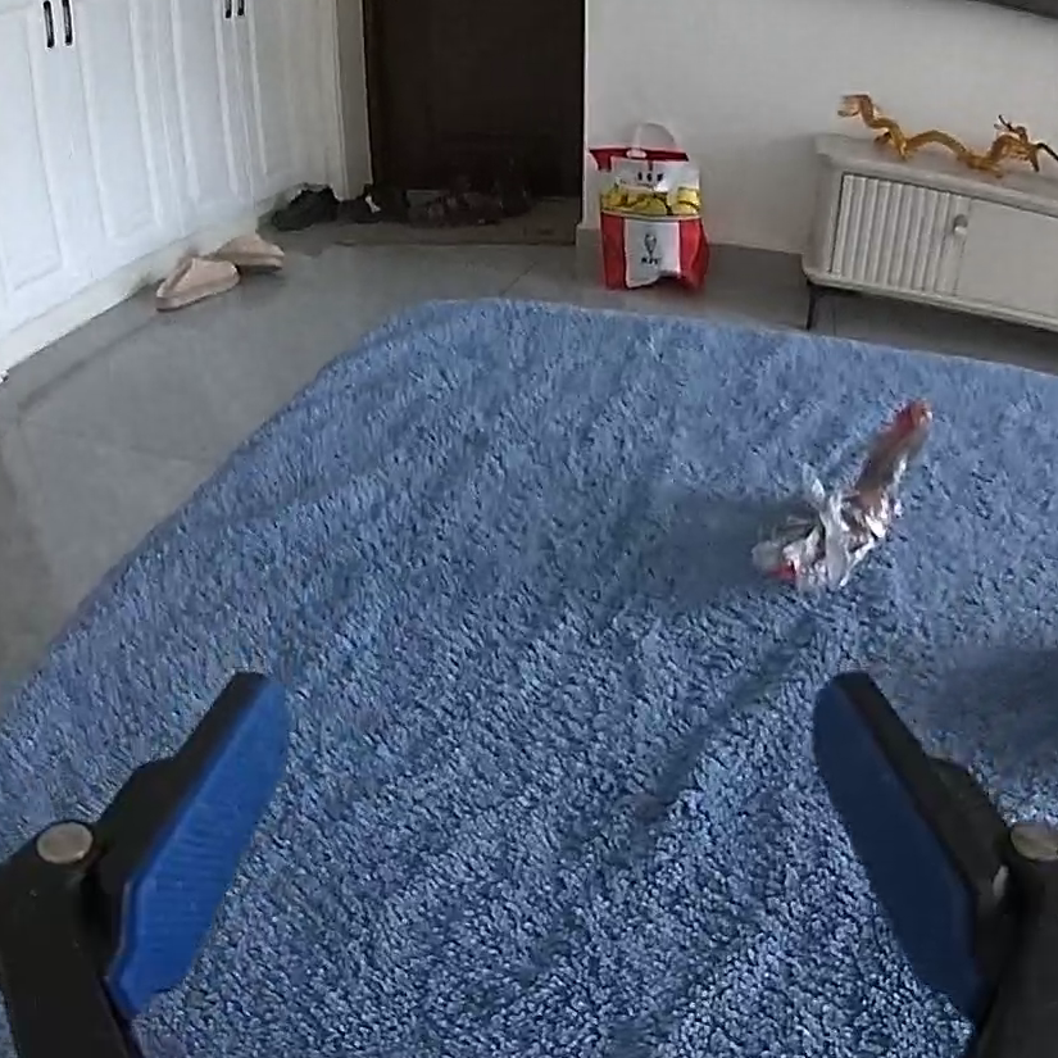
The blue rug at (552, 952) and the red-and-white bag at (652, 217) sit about 68.0 in from each other.
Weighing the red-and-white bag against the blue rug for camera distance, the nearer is the blue rug.
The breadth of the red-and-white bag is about 9.3 in.
